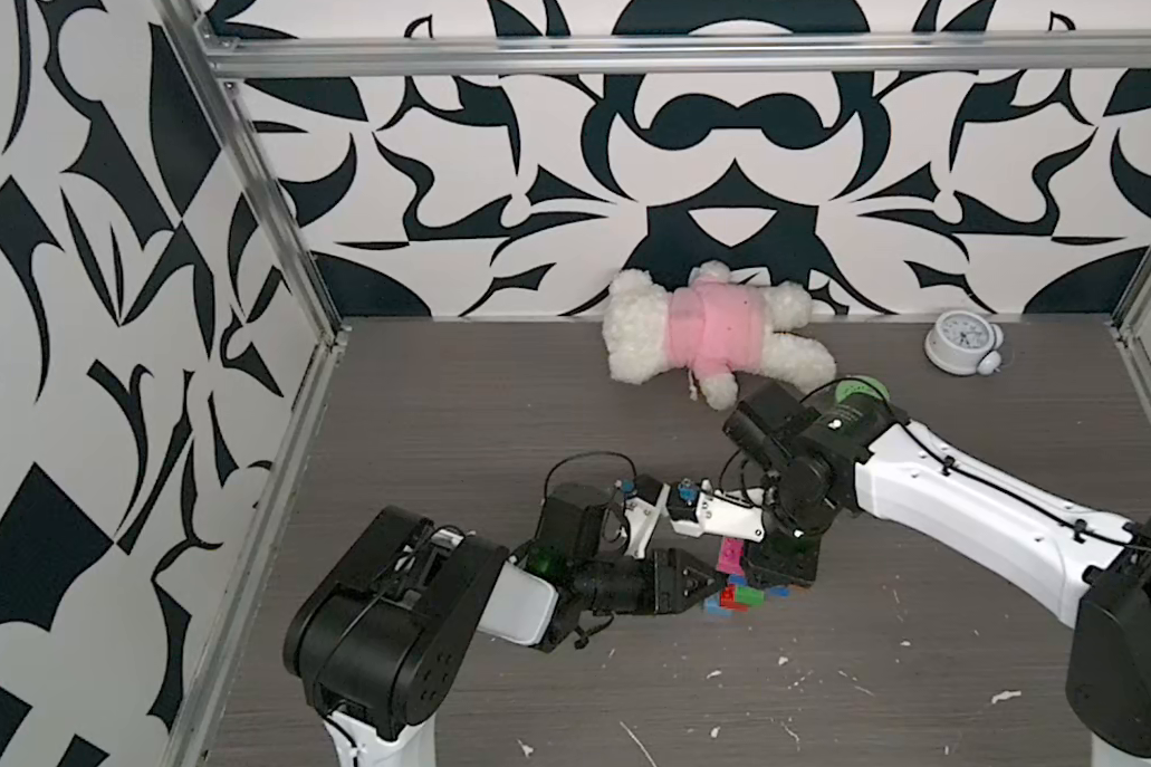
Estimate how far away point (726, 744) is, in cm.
85.9
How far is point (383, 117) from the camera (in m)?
1.024
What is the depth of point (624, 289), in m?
1.143
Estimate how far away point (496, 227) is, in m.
1.146
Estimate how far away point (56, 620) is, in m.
0.750
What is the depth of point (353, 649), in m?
0.487
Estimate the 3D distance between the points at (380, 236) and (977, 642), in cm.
92.5
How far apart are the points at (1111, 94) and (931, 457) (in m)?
0.675
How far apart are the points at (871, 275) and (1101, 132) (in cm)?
33.6
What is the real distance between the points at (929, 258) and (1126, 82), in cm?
32.3
